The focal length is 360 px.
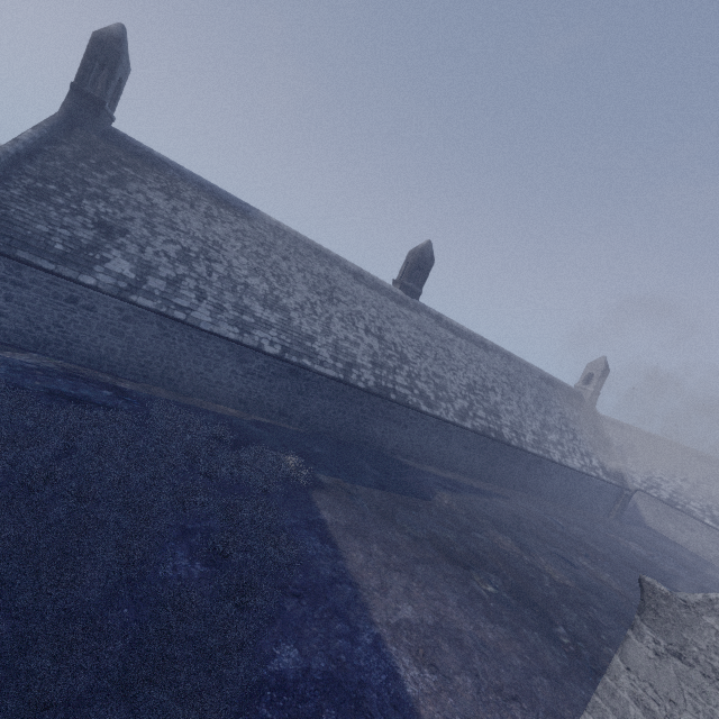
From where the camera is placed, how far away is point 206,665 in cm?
483

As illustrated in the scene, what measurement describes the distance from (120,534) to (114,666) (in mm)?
2301

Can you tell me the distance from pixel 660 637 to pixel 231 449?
11.1m

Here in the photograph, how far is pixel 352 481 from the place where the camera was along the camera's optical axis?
13711 mm

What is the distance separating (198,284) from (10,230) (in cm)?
582

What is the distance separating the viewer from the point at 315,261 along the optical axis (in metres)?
20.9

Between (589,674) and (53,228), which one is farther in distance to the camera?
(53,228)

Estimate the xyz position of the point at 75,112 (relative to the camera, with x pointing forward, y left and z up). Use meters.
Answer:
(15.41, 12.16, 10.57)

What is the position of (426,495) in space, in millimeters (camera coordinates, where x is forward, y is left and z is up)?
(15758, -2930, -5983)

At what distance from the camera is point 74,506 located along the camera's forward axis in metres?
6.39

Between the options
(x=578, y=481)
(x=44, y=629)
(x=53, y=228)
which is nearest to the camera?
(x=44, y=629)

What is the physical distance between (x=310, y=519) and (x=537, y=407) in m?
23.4

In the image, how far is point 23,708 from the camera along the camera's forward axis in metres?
3.76

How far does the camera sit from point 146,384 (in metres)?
13.9

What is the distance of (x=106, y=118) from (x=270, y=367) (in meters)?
13.6

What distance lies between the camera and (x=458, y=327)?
2716cm

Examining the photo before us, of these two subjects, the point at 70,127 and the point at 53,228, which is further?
the point at 70,127

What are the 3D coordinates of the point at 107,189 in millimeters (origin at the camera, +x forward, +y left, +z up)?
(14773, 10364, 6994)

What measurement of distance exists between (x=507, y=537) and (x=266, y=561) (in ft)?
38.8

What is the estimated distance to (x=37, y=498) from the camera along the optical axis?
6.23 meters

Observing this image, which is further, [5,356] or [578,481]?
[578,481]

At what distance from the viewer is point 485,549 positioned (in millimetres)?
13086

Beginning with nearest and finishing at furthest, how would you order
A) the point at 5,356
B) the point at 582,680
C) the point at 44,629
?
the point at 44,629
the point at 582,680
the point at 5,356
